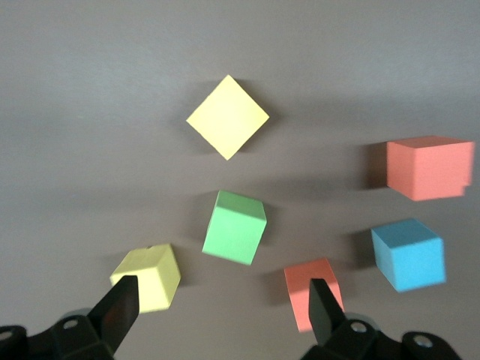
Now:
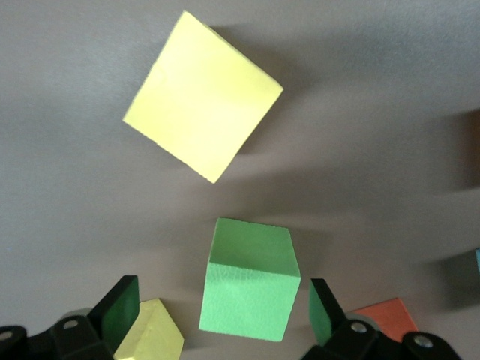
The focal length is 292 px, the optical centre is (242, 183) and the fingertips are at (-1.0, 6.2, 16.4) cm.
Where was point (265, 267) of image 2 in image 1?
[247, 213]
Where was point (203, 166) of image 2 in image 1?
[223, 149]
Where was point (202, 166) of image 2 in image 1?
[223, 149]
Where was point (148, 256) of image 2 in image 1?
[170, 211]
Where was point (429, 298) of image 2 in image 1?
[344, 259]
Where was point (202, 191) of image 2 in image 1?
[212, 172]
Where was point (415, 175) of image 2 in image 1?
[337, 177]
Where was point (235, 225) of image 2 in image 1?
[230, 195]
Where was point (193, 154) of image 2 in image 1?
[219, 143]
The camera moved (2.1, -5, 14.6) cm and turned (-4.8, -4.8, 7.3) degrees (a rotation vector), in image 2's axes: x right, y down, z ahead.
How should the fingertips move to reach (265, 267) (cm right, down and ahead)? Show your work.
Same point in image 1: (247, 213)
Lens distortion: small
Without the rotation = (247, 213) rotated by (4.8, 4.8, -7.3) degrees = (274, 186)
Disparity in y = 186 - 267 = -81 px
Pixels from centre = 186 - 183 = 3 px
Depth = (focal length * move down - pixels from centre * move ahead) / disparity = (292 * (-5) - 3 * 14.6) / (-81) = (-1460 - 43.8) / (-81) = -1503.8 / (-81) = 18.6 cm
Right of the camera = (x - centre x) * depth / focal length = (265 - 242) * 18.6 / 292 = 1.5 cm
Down from the camera = (y - centre y) * depth / focal length = (267 - 183) * 18.6 / 292 = 5.4 cm
Offset = (right, down, depth) - fingertips = (1.5, 5.4, 18.6) - (-1.0, 6.2, 16.4) = (2.5, -0.8, 2.2) cm
Between the fingers? no
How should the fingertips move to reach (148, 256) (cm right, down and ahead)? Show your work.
Same point in image 1: (170, 211)
Lens distortion: small
Without the rotation = (170, 211) rotated by (4.8, 4.8, -7.3) degrees = (198, 193)
Disparity in y = 193 - 256 = -63 px
Pixels from centre = 193 - 183 = 10 px
Depth = (focal length * move down - pixels from centre * move ahead) / disparity = (292 * (-5) - 10 * 14.6) / (-63) = (-1460 - 146) / (-63) = -1606 / (-63) = 25.5 cm
Right of the camera = (x - centre x) * depth / focal length = (148 - 242) * 25.5 / 292 = -8.2 cm
Down from the camera = (y - centre y) * depth / focal length = (256 - 183) * 25.5 / 292 = 6.4 cm
Offset = (right, down, depth) - fingertips = (-8.2, 6.4, 25.5) - (-1.0, 6.2, 16.4) = (-7.2, 0.2, 9.1) cm
Between the fingers? no
